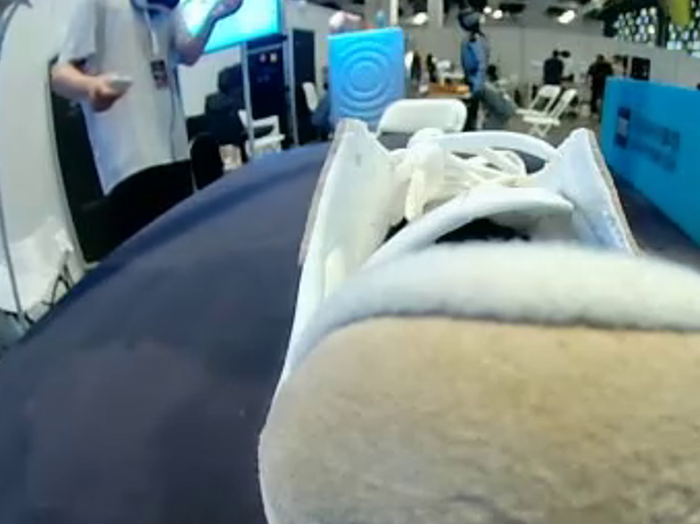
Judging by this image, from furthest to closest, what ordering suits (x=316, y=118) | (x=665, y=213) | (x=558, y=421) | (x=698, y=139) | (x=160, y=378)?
(x=316, y=118), (x=665, y=213), (x=698, y=139), (x=160, y=378), (x=558, y=421)

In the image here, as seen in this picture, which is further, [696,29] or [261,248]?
[696,29]

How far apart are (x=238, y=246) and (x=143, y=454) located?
24.6 cm

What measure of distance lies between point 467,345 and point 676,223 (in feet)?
1.331

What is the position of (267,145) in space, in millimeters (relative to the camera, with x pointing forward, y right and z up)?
(3706, -768, 1026)

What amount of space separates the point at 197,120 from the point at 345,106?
1.362 meters

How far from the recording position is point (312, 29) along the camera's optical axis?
4674mm

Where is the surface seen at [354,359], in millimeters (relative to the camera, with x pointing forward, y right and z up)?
(49, 0, -11)

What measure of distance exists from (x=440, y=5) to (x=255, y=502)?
6.898m

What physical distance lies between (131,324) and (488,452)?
0.327m

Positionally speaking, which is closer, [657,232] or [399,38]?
[657,232]

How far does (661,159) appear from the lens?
1.180 feet

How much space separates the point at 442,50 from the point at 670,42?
3.588 metres

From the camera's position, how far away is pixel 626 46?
16.107 ft

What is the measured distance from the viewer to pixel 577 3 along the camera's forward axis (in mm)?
5354

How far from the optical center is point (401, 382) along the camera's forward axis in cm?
4.5

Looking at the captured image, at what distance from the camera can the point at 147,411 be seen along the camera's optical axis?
20.9 centimetres

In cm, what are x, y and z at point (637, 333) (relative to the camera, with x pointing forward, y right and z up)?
(4.0, 3.1, -0.7)

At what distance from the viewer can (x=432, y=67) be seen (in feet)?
14.974

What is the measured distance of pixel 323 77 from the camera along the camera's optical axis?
191.02 inches

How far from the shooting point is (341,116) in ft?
10.957

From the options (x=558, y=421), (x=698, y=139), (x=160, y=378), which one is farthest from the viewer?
(x=698, y=139)

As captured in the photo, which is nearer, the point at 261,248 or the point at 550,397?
the point at 550,397
